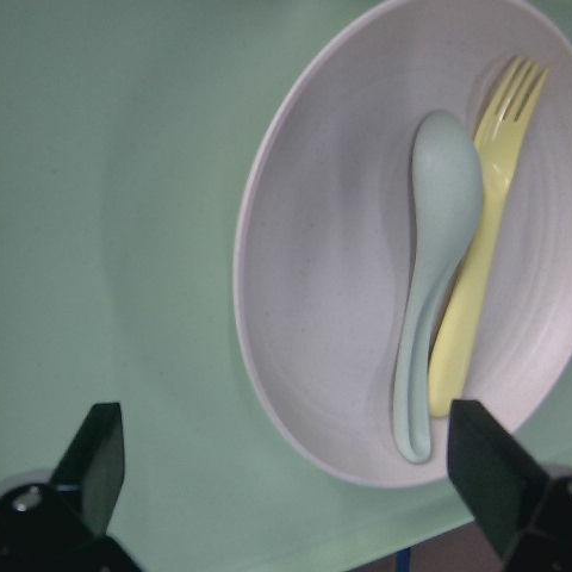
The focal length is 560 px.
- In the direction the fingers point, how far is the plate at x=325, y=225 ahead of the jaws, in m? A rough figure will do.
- It's 0.07 m.
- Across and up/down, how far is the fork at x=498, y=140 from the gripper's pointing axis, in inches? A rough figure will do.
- The gripper should go 4 in to the right and 3 in up.
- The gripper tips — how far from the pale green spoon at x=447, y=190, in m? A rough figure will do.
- Estimated at 0.12 m.
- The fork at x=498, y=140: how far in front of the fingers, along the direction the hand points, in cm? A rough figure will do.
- Around 10 cm to go.
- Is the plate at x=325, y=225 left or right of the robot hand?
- Right, I think.
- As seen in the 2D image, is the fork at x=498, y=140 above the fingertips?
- Yes.
